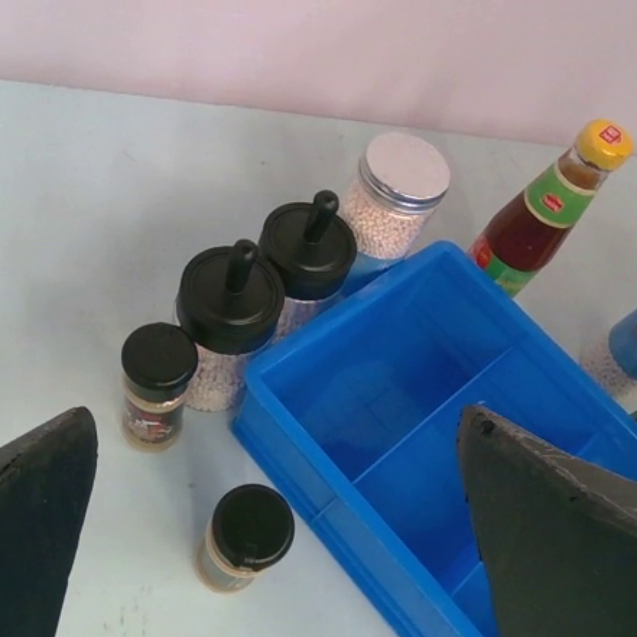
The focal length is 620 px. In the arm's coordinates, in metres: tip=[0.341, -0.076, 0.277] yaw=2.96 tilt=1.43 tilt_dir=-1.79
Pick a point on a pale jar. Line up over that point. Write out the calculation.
Pale jar: pixel (397, 188)
Where the gripper would land: (181, 602)
Offset right in the picture ≈ 0.101 m
Offset up in the picture ≈ 0.214 m
Picture right, in the arm's axes = (cos(yaw), sin(yaw)) = (cos(2.96), sin(2.96)) = (-0.984, 0.181)
Picture up, in the arm's axes = (-sin(yaw), cos(yaw)) = (-0.181, -0.984)
Move = offset right · picture right + offset up · picture up = 0.101 · (-0.984, 0.181) + 0.214 · (-0.181, -0.984) = (-0.138, -0.192) m
New position = tip + move = (0.341, -0.076) + (-0.138, -0.192) = (0.203, -0.268) m
Distance to move = √((-0.138)² + (-0.192)²) = 0.236 m
Lined up before the move (within 0.02 m)? 0.236 ≥ 0.02, so no
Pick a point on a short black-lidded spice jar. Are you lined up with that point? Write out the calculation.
Short black-lidded spice jar: pixel (249, 535)
Where the gripper would land: (181, 602)
Offset right in the picture ≈ 0.023 m
Offset up in the picture ≈ 0.016 m
Picture right, in the arm's axes = (cos(yaw), sin(yaw)) = (cos(2.96), sin(2.96)) = (-0.984, 0.181)
Picture up, in the arm's axes = (-sin(yaw), cos(yaw)) = (-0.181, -0.984)
Move = offset right · picture right + offset up · picture up = 0.023 · (-0.984, 0.181) + 0.016 · (-0.181, -0.984) = (-0.026, -0.012) m
New position = tip + move = (0.341, -0.076) + (-0.026, -0.012) = (0.315, -0.088) m
Distance to move = √((-0.026)² + (-0.012)²) = 0.029 m
Lined up (within 0.02 m)? 0.029 ≥ 0.02, so no
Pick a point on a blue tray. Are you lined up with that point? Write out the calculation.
Blue tray: pixel (345, 384)
Where the gripper would land: (181, 602)
Offset right in the picture ≈ 0.111 m
Offset up in the picture ≈ 0.156 m
Picture right, in the arm's axes = (cos(yaw), sin(yaw)) = (cos(2.96), sin(2.96)) = (-0.984, 0.181)
Picture up, in the arm's axes = (-sin(yaw), cos(yaw)) = (-0.181, -0.984)
Move = offset right · picture right + offset up · picture up = 0.111 · (-0.984, 0.181) + 0.156 · (-0.181, -0.984) = (-0.137, -0.133) m
New position = tip + move = (0.341, -0.076) + (-0.137, -0.133) = (0.204, -0.209) m
Distance to move = √((-0.137)² + (-0.133)²) = 0.191 m
Lined up (within 0.02 m)? 0.191 ≥ 0.02, so no
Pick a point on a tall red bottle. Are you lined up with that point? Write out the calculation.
Tall red bottle: pixel (548, 217)
Where the gripper would land: (181, 602)
Offset right in the picture ≈ 0.219 m
Offset up in the picture ≈ 0.230 m
Picture right, in the arm's axes = (cos(yaw), sin(yaw)) = (cos(2.96), sin(2.96)) = (-0.984, 0.181)
Picture up, in the arm's axes = (-sin(yaw), cos(yaw)) = (-0.181, -0.984)
Move = offset right · picture right + offset up · picture up = 0.219 · (-0.984, 0.181) + 0.230 · (-0.181, -0.984) = (-0.257, -0.187) m
New position = tip + move = (0.341, -0.076) + (-0.257, -0.187) = (0.084, -0.263) m
Distance to move = √((-0.257)² + (-0.187)²) = 0.318 m
Lined up (within 0.02 m)? 0.318 ≥ 0.02, so no
